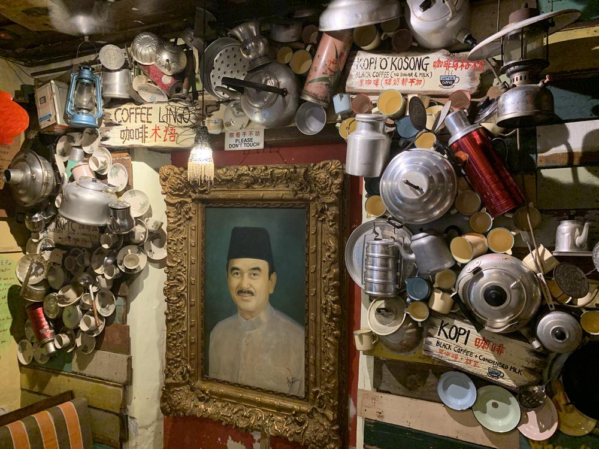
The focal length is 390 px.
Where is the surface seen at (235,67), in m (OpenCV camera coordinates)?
(-0.35, -0.86, 2.11)

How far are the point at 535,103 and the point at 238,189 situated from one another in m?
1.48

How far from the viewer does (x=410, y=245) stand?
1690 millimetres

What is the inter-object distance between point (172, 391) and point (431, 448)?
150 centimetres

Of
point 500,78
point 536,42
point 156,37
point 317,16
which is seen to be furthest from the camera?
point 156,37

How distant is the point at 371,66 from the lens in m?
1.81

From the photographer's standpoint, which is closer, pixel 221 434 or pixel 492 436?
pixel 492 436

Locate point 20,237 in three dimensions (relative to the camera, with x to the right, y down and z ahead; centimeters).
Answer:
(-199, 9, 275)

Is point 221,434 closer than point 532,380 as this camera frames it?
No

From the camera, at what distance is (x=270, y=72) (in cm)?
193

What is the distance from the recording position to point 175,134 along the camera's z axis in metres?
2.29

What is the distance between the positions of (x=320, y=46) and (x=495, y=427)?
6.12ft

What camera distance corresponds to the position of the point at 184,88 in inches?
88.4

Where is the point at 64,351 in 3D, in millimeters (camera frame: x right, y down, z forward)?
(-1638, 883, 2689)

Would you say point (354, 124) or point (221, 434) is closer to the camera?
point (354, 124)

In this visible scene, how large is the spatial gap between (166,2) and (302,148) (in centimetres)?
103

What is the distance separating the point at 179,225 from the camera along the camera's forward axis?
7.78 feet

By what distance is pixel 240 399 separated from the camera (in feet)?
7.24

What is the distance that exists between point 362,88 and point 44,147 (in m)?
2.29

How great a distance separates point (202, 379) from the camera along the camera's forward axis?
2.33 meters

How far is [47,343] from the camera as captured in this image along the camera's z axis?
8.43 ft

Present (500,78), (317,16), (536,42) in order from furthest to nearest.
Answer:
(317,16)
(500,78)
(536,42)

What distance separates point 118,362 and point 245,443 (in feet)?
3.11
